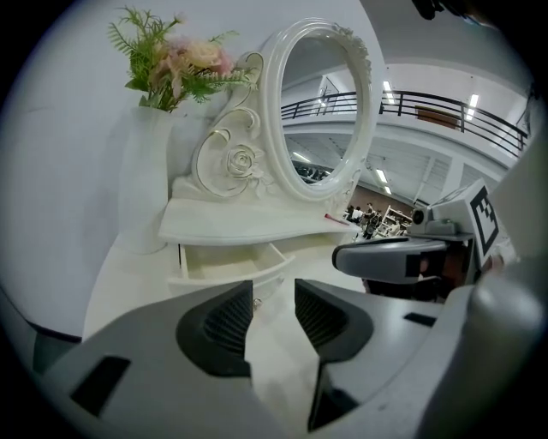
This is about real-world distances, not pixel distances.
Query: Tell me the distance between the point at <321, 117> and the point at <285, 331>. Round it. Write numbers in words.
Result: Four hundred forty-two centimetres.
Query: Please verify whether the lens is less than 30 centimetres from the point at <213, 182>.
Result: Yep.
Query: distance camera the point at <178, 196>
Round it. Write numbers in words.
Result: Twenty-one centimetres.
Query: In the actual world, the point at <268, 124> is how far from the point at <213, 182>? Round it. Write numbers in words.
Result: Sixteen centimetres.
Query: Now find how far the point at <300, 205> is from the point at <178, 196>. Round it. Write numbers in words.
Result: Thirty-four centimetres.
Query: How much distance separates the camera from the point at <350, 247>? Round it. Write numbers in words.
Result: Eleven centimetres.
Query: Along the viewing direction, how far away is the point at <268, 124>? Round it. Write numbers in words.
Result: Twenty-three centimetres.
